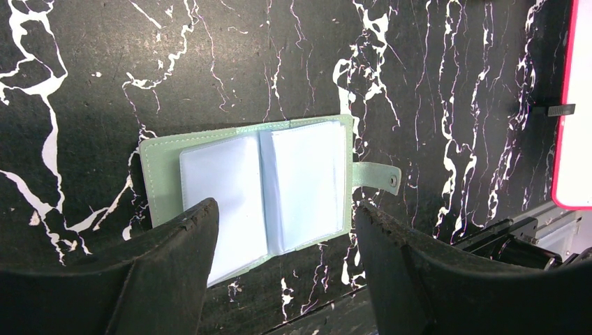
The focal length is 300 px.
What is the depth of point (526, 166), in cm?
42.9
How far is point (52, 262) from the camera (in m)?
0.164
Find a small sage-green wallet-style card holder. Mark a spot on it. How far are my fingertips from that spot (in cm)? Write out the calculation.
Where the fingertips would meet: at (285, 206), depth ≈ 14.9 cm
Small sage-green wallet-style card holder: at (278, 172), depth ≈ 21.0 cm
Ahead = object depth - fingertip depth = 21.0 - 14.9 = 6.1 cm
Right of the fingertips ≈ -0.6 cm
Down from the fingertips ≈ -1.6 cm
Distance = √(ahead² + right² + down²) = √(6.1² + (-0.6)² + (-1.6)²) = 6.3 cm
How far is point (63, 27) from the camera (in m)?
0.147
